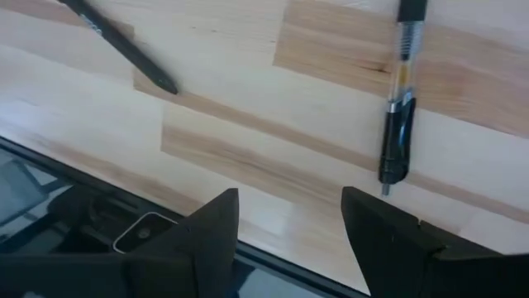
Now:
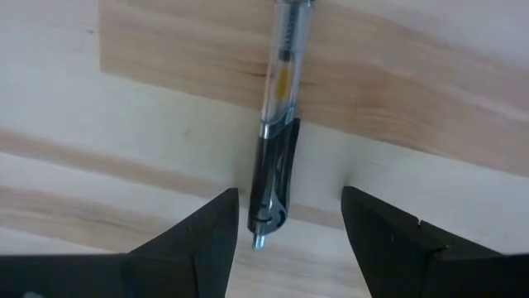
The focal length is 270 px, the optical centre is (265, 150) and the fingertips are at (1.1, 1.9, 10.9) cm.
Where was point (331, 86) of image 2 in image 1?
[428, 79]
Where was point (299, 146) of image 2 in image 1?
[414, 120]
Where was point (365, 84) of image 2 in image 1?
[453, 79]
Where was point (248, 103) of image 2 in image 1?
[370, 89]
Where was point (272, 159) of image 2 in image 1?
[397, 127]
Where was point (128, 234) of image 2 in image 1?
[264, 175]
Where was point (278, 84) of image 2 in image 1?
[400, 76]
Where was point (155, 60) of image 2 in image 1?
[309, 59]
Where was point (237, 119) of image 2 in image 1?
[360, 100]
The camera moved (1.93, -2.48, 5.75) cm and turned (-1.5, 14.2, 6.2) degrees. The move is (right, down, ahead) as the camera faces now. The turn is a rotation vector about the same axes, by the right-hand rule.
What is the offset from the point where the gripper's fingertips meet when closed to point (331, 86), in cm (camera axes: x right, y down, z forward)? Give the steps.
Match in image 1: (428, 79)
Lens distortion: small, but the shift is too small to rely on once the turn is undone
Depth by eye ~ 9.4 cm
Right of the camera = (x - centre x) * depth / focal length = (331 - 265) * 9.4 / 270 = 2.3 cm
Down from the camera = (y - centre y) * depth / focal length = (86 - 150) * 9.4 / 270 = -2.2 cm
Offset = (right, down, depth) - fingertips = (2.3, -2.2, 9.4) - (1.1, 1.9, 10.9) = (1.2, -4.1, -1.5) cm
Between the fingers? no
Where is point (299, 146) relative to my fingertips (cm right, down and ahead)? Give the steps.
Match in image 1: (414, 120)
Lens distortion: small
With the camera's turn undone = (414, 120) rotated by (1.5, -14.2, -6.2) degrees = (332, 105)
Disparity in y = 105 - 146 = -41 px
Pixels from centre = 105 - 150 = -45 px
Depth = (focal length * move down - pixels from centre * move ahead) / disparity = (270 * (-2.48) - (-45) * 5.75) / (-41) = (-669.6 - (-258.75)) / (-41) = -410.85 / (-41) = 10.0 cm
Right of the camera = (x - centre x) * depth / focal length = (299 - 265) * 10.0 / 270 = 1.3 cm
Down from the camera = (y - centre y) * depth / focal length = (146 - 150) * 10.0 / 270 = -0.1 cm
Offset = (right, down, depth) - fingertips = (1.3, -0.1, 10.0) - (1.1, 1.9, 10.9) = (0.2, -2.0, -0.9) cm
Between the fingers? no
